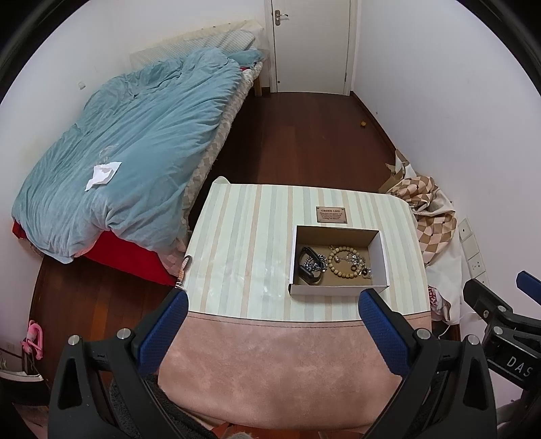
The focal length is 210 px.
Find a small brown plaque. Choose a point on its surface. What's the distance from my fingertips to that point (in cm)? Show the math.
Where the fingertips would meet: at (271, 283), depth ≈ 13.1 cm
Small brown plaque: at (331, 215), depth ≈ 49.6 cm
Ahead = object depth − fingertip depth = 49.6 − 13.1 = 36.5 cm
Right of the fingertips ≈ 14.8 cm
Down from the fingertips ≈ -6.9 cm
Straight-line distance = √(ahead² + right² + down²) = √(36.5² + 14.8² + (-6.9)²) = 40.0 cm
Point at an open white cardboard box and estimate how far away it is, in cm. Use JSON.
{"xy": [338, 290], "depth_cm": 34.4}
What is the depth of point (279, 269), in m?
0.43
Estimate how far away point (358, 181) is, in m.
1.19
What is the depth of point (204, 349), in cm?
33.9
